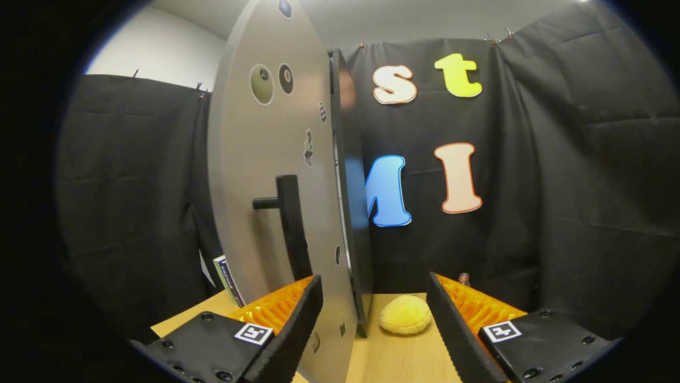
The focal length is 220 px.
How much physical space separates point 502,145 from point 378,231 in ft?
1.996

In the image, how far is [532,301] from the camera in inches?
22.32

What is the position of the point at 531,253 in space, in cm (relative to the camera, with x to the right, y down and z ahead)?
(73.4, 28.9, 59.1)

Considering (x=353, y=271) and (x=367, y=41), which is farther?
(x=367, y=41)

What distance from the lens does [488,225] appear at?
681 millimetres

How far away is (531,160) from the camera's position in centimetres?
58.2

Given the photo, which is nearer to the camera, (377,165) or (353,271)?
(353,271)

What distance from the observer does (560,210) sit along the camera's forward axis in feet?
1.510

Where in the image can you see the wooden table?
[406,371]

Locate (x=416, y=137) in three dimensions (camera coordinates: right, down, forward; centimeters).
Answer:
(27.8, -23.1, 75.9)

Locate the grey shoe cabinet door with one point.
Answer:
(271,162)

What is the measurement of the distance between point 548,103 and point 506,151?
294 millimetres

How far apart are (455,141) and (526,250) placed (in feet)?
1.911

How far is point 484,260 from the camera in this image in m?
0.689

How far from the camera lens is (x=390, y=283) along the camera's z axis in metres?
0.803

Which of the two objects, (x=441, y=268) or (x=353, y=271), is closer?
(x=353, y=271)

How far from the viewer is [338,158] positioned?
450mm

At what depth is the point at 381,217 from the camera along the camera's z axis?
0.787m

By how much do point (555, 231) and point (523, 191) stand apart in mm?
222

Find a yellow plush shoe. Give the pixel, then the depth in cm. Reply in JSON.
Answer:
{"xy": [405, 315], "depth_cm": 52.2}
